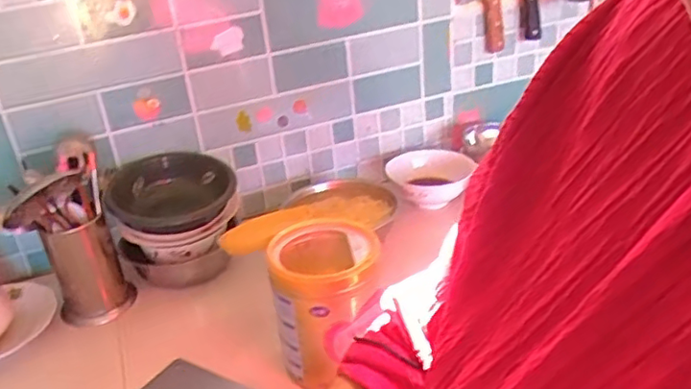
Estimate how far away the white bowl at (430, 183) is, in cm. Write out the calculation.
Endpoints: (384, 167), (477, 167)
Actual size ~ 16.3 cm
Size in the image = 477 - 384 = 93 px
Focal length ~ 590 px
Depth = focal length * actual size / size in the image = 590 * 16.3 / 93 = 103.4 cm
